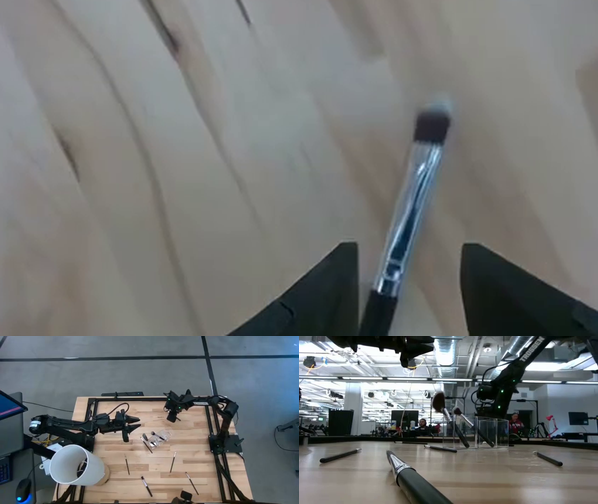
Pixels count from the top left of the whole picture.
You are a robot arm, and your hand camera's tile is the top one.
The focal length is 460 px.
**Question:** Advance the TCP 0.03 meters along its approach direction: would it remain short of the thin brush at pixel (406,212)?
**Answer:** no

